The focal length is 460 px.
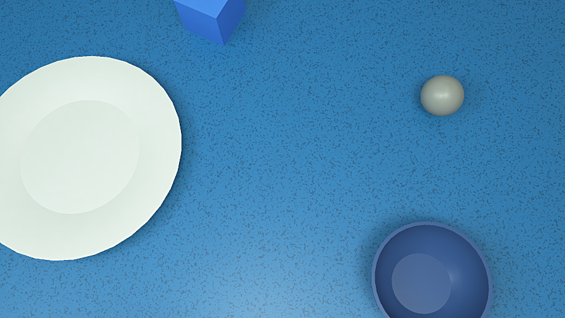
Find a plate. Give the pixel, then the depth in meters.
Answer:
(83, 156), 0.456 meters

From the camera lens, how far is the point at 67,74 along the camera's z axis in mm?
476

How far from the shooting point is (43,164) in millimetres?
455

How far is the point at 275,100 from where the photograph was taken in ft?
1.545

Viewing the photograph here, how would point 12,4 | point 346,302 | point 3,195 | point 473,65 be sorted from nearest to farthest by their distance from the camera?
point 346,302, point 3,195, point 473,65, point 12,4

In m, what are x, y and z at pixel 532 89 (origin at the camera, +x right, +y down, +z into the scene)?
(0.252, -0.070, 0.463)

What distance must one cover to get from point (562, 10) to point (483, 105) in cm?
14.7

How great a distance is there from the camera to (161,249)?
0.427 m

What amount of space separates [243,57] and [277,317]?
0.865 feet

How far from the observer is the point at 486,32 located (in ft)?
1.593

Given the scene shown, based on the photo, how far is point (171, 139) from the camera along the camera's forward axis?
44.7 centimetres

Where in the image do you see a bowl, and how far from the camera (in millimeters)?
[431,274], 407 millimeters

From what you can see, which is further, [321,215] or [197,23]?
[197,23]

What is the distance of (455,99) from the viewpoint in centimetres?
42.5

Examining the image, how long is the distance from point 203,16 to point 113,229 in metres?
0.222

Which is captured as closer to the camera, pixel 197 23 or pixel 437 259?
pixel 437 259

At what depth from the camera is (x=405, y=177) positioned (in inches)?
17.30

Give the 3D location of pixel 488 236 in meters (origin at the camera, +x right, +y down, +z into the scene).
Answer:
(0.188, 0.070, 0.419)

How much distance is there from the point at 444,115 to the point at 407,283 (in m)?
0.161

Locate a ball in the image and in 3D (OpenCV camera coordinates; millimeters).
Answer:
(442, 95), at (148, -58, 424)
